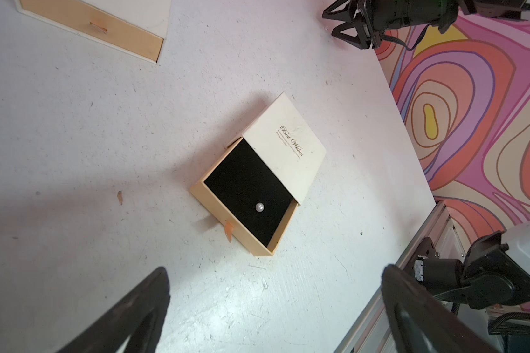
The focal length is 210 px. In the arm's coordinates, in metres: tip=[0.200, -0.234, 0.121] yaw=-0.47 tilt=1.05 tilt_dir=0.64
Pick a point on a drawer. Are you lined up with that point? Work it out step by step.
Drawer: pixel (43, 0)
Going straight down, the gripper lands at: (189, 271)
Offset right in the image ≈ -0.135 m
Offset up in the image ≈ 0.165 m
Image right, in the arm's axes = (cos(yaw), sin(yaw)) = (cos(-0.47), sin(-0.47)) = (0.892, -0.453)
Image up, in the arm's axes = (-sin(yaw), cos(yaw)) = (0.453, 0.892)
Move = offset right · image right + offset up · image up = -0.135 · (0.892, -0.453) + 0.165 · (0.453, 0.892) = (-0.046, 0.208) m
New position = tip + move = (0.200, -0.234) + (-0.046, 0.208) = (0.154, -0.026) m
Distance to move = √((-0.046)² + 0.208²) = 0.213 m
Lined up (within 0.02 m)? 0.213 ≥ 0.02, so no
